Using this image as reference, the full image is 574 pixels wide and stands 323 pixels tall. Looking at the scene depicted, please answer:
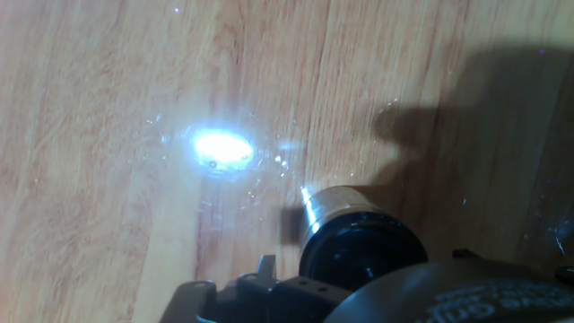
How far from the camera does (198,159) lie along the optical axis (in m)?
0.31

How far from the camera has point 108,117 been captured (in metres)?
0.30

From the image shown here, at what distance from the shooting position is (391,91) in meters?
0.30

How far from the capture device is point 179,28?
0.990 feet

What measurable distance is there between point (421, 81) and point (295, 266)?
0.557 ft

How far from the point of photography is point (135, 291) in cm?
31.3

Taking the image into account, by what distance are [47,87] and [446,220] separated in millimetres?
316

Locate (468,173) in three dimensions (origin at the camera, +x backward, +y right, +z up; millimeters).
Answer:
(-309, 133, -8)

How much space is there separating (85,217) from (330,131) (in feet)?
0.65

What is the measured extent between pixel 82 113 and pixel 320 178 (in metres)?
0.18

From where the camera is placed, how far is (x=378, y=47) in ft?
0.99

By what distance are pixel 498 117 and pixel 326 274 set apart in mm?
203

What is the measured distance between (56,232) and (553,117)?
0.39 meters

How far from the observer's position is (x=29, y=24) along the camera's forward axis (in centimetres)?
30.1

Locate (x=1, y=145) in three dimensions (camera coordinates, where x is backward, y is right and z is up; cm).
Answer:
(-30.6, -22.0, 1.3)

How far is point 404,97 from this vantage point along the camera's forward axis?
305mm

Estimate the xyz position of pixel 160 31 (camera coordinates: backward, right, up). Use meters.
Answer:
(-0.302, -0.098, 0.097)

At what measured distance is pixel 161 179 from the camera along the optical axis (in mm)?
308
